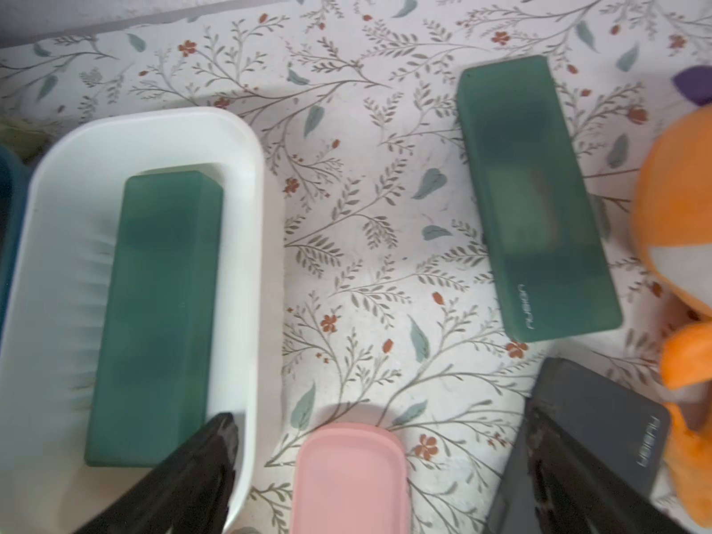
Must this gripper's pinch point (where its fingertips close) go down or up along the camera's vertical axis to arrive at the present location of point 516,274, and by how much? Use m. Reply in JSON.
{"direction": "up", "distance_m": 0.044}

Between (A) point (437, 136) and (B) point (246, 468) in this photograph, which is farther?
(A) point (437, 136)

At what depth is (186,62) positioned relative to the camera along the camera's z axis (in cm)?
30.7

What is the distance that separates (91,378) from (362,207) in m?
0.236

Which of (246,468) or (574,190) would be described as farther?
(574,190)

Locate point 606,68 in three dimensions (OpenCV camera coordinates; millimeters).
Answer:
(214, -158, 233)

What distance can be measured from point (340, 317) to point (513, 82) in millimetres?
217

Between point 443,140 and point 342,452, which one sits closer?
point 342,452

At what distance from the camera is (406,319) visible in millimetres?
226

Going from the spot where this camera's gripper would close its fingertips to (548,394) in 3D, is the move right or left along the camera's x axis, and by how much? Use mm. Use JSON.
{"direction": "right", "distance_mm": 113}

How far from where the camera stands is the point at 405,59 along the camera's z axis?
0.267 m

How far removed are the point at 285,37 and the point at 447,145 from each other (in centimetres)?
18.9

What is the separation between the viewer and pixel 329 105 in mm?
271

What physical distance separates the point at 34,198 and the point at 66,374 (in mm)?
113

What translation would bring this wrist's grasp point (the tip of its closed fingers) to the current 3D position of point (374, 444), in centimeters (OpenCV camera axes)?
(0.5, 6.4, 10.9)

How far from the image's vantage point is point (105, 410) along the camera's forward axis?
0.221 meters

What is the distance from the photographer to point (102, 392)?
0.736 feet

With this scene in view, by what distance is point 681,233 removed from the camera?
14.8cm

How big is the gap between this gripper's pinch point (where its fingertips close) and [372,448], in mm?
128

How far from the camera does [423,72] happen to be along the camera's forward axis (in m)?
0.262

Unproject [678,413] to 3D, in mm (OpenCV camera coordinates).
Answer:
(199, 84, 169)

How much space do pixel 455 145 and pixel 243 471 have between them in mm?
255

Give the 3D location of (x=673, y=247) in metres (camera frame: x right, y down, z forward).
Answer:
(0.180, -0.010, 0.153)

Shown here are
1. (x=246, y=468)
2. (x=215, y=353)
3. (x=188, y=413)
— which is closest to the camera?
(x=246, y=468)

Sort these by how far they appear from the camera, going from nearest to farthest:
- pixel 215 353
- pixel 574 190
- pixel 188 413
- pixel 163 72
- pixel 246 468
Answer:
pixel 246 468
pixel 574 190
pixel 188 413
pixel 215 353
pixel 163 72

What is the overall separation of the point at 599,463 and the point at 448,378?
15.0 cm

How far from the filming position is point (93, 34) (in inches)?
13.34
